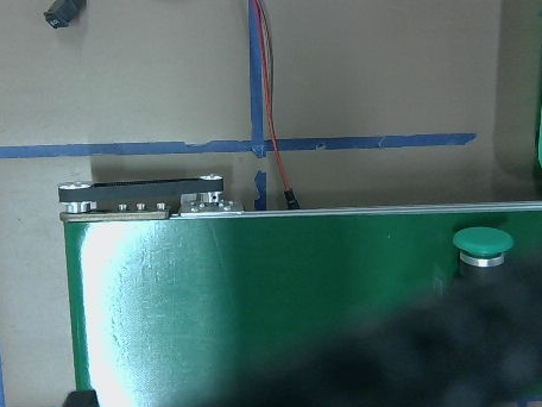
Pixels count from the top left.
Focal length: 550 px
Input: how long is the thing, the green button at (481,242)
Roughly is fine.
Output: About 0.04 m.
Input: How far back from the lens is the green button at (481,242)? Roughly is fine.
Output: About 0.39 m.
